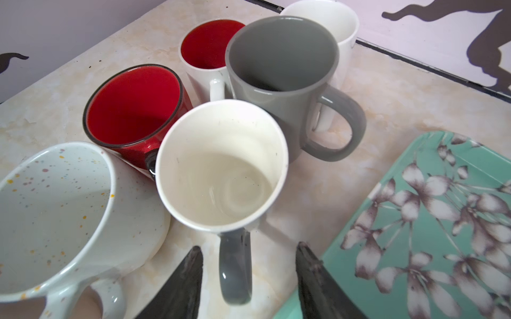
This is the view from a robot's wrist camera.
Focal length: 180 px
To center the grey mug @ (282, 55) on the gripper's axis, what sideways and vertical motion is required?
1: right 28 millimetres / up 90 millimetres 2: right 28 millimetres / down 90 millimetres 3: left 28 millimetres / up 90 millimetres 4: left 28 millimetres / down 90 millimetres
1
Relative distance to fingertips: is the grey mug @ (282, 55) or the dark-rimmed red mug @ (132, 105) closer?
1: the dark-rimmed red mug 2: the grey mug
2
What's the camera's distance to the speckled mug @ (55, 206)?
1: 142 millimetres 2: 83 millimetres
1
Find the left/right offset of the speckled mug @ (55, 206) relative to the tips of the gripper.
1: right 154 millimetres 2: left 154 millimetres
2
